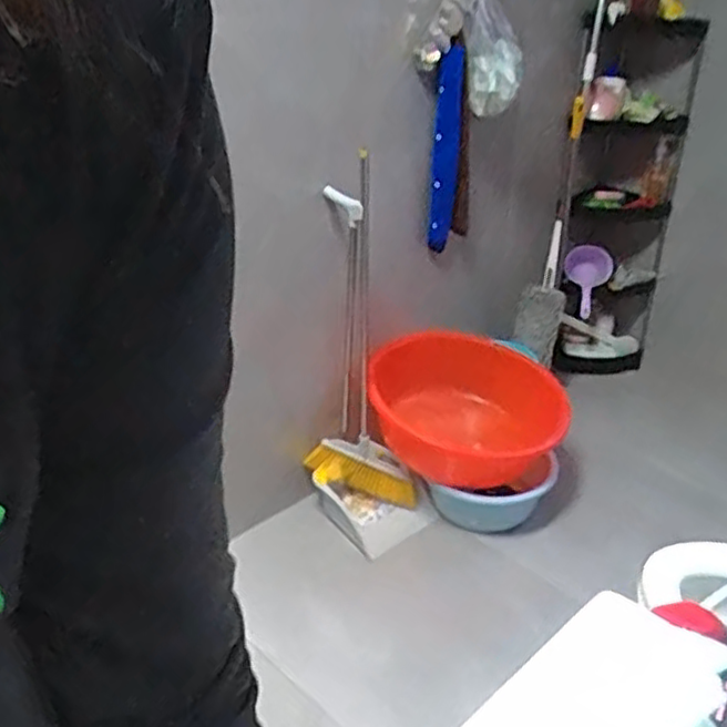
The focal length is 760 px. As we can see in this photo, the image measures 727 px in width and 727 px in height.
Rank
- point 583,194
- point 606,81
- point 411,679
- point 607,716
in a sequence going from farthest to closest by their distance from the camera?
point 583,194 → point 606,81 → point 411,679 → point 607,716

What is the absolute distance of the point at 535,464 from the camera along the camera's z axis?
1.844 metres

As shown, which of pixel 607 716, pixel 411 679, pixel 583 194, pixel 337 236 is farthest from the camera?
pixel 583 194

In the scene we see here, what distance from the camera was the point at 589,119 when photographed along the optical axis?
7.710 ft

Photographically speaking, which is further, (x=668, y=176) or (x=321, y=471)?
(x=668, y=176)

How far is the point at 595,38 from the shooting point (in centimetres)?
229.2

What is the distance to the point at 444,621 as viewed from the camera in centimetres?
162.7

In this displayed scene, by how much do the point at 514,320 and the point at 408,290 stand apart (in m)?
0.615

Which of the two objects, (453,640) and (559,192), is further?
(559,192)

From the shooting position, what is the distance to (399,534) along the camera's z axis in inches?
75.42

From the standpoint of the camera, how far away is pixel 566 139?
230.0cm

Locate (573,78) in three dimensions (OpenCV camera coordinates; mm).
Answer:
(627, -853, 2261)

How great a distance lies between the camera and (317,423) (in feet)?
6.224

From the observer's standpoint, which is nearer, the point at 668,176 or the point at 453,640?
the point at 453,640

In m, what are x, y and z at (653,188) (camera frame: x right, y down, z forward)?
(0.871, -0.525, 2.275)

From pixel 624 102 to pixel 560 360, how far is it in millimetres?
868

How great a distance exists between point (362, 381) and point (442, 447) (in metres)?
0.251

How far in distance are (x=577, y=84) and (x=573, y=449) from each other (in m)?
1.089

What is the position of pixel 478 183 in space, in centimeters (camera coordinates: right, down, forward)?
(39.4, -61.9, 260.0)

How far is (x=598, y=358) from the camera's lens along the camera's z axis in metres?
2.571

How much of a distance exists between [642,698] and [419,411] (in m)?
1.384

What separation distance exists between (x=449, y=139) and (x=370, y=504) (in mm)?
936

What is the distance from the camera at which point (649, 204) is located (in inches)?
90.30
